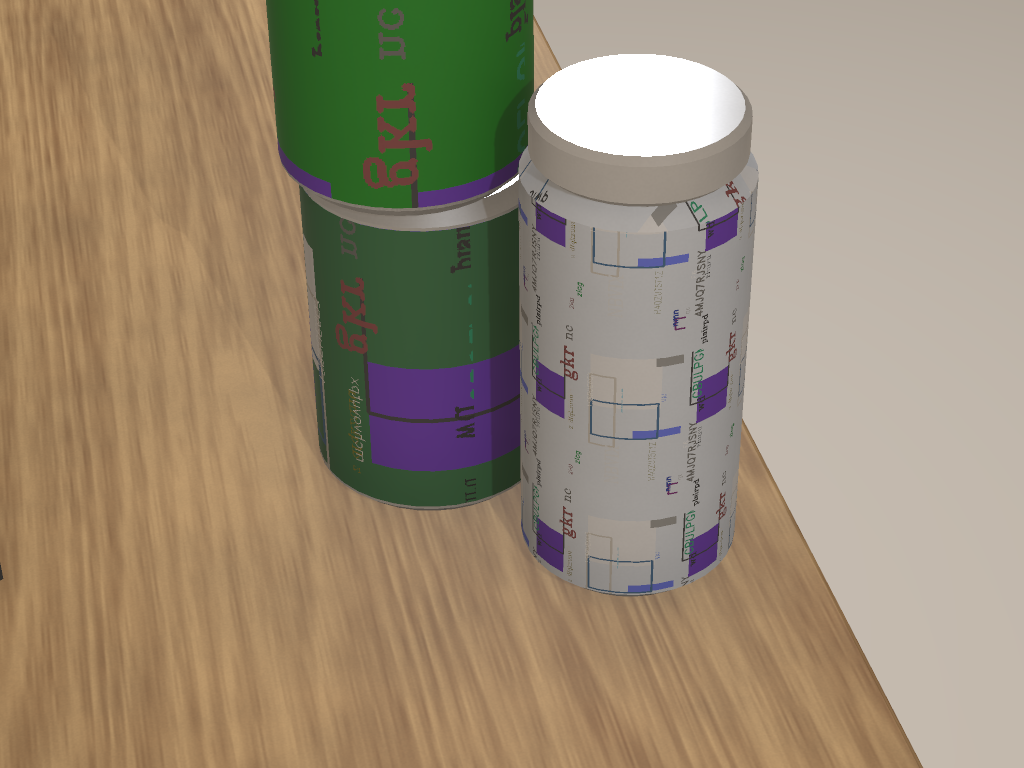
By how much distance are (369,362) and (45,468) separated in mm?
124

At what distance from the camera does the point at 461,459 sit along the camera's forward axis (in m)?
0.662

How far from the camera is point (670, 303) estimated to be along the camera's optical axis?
576 mm

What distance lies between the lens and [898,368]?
204.9 cm

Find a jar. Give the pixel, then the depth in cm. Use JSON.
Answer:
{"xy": [634, 320], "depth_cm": 57.8}

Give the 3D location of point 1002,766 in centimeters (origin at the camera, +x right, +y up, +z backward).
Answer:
(36.9, -28.8, -163.8)

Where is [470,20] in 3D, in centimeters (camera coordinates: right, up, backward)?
(-1.1, 9.6, -57.5)

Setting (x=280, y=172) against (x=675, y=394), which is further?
(x=280, y=172)

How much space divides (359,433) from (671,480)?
0.105 metres

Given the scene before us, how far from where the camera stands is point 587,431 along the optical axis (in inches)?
23.78

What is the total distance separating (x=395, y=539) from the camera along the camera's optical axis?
66.6cm

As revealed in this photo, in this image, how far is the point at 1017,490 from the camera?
1902 mm

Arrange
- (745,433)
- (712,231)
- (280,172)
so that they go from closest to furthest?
(712,231)
(745,433)
(280,172)

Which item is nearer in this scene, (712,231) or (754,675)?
(712,231)

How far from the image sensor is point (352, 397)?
25.80 inches

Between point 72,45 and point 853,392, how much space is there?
1.210 metres

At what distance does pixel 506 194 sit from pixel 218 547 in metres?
0.143

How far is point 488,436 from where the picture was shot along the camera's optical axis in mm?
661
